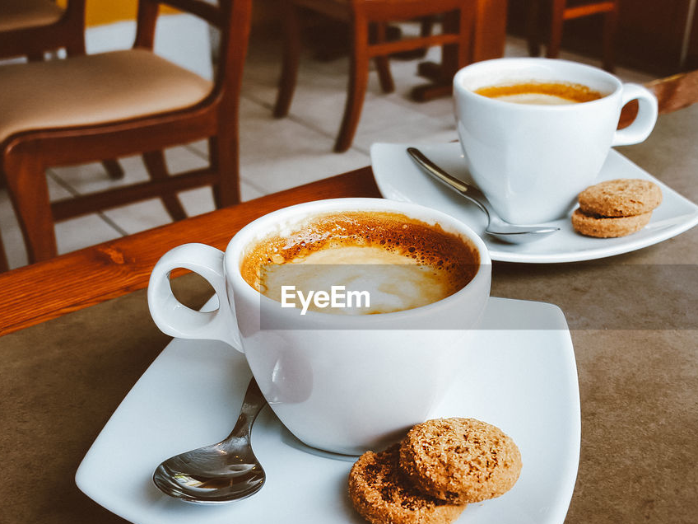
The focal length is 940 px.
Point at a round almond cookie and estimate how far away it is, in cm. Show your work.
Pixel: (460, 459)
Edges: (400, 451), (519, 468)
Size in pixels = sqrt((519 - 400)^2 + (468 - 451)^2) = 120 px
Real size: about 3.8 cm
Depth = focal length * real size / size in pixels = 940 * 3.8 / 120 = 29.8 cm
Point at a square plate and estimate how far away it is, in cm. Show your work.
Pixel: (316, 480)
Edges: (76, 480), (577, 446)
Size in pixels = sqrt((577 - 76)^2 + (480 - 446)^2) = 502 px
Real size: about 17.0 cm
Depth = focal length * real size / size in pixels = 940 * 17.0 / 502 = 31.8 cm
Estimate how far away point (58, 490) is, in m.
0.336
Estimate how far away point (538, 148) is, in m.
0.461
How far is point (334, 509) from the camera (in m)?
0.310
